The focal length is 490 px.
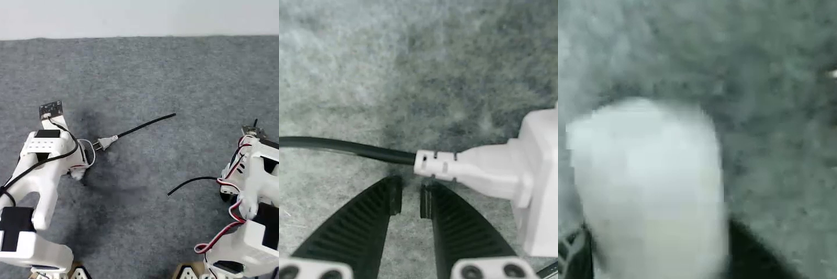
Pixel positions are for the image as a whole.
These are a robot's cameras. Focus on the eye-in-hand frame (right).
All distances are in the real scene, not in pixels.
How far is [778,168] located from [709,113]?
23 mm

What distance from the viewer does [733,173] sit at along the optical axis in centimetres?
12.7

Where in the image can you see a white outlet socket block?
(646, 181)

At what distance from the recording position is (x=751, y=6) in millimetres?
115

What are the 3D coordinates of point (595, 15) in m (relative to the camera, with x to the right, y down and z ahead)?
(-0.023, -0.027, 0.109)

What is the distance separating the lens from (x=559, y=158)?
4.62 inches

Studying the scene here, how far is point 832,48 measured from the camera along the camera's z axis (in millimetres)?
122

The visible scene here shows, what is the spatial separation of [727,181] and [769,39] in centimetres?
3.6

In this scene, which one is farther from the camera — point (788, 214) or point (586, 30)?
point (788, 214)

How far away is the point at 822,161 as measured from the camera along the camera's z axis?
0.426 ft

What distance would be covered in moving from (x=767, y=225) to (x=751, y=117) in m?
0.030

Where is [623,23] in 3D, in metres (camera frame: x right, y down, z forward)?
(-0.017, -0.026, 0.111)

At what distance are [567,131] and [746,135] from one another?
4.4 centimetres

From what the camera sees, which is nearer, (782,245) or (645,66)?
(645,66)

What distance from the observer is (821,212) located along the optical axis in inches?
5.28

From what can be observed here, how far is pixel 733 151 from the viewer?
0.125 metres

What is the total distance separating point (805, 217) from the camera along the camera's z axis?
0.134 metres
